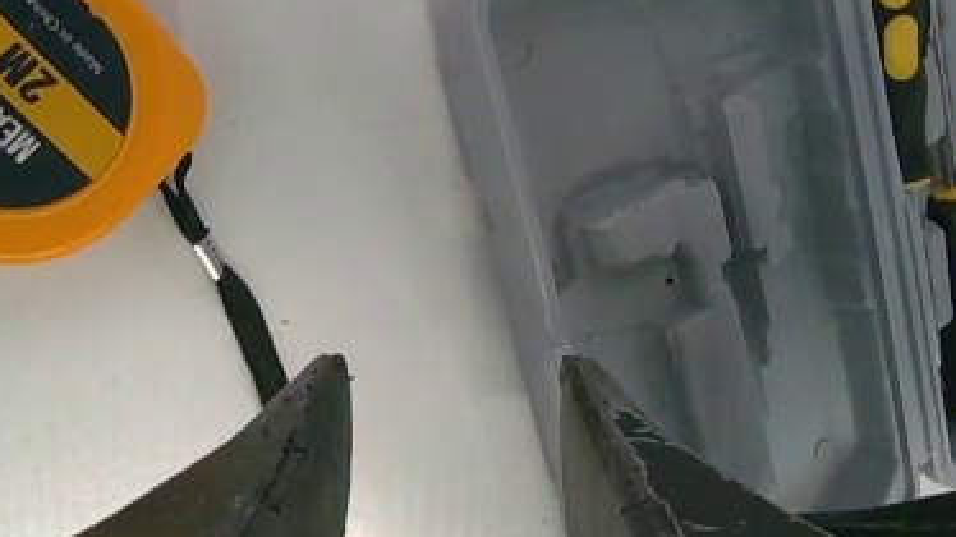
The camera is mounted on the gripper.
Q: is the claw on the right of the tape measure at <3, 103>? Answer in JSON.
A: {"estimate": true}
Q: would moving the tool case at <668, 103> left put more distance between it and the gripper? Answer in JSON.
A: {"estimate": false}
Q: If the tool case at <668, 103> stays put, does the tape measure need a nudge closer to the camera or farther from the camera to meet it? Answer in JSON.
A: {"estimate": "farther"}
